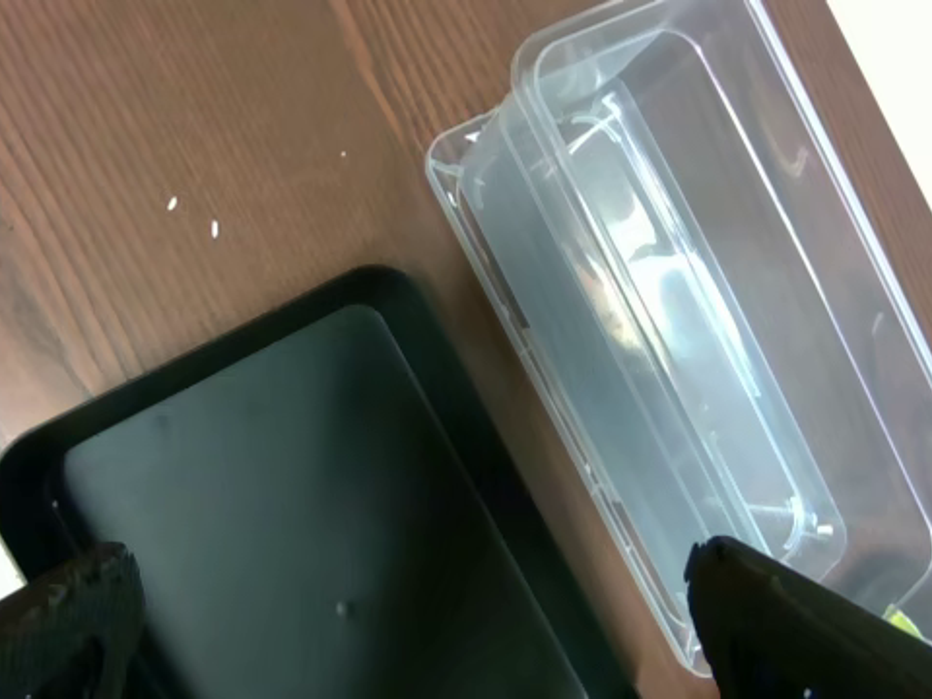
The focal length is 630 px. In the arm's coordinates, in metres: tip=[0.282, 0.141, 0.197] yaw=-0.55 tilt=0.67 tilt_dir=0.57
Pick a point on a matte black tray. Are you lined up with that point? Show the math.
Matte black tray: pixel (288, 484)
Going straight down, the gripper lands at: (259, 480)
Offset right in the image ≈ 0.013 m
Offset up in the image ≈ -0.002 m
Image right, in the arm's axes = (cos(yaw), sin(yaw)) = (cos(-0.55), sin(-0.55)) = (0.853, -0.523)
Image up, in the arm's axes = (-sin(yaw), cos(yaw)) = (0.523, 0.853)
Move = offset right * image right + offset up * image up = 0.013 * (0.853, -0.523) + (-0.002) * (0.523, 0.853) = (0.010, -0.009) m
New position = tip + move = (0.282, 0.141) + (0.010, -0.009) = (0.292, 0.132) m
Distance to move = sqrt(0.010^2 + (-0.009)^2) = 0.013 m
Lined up (within 0.02 m)? 0.013 < 0.02, so yes
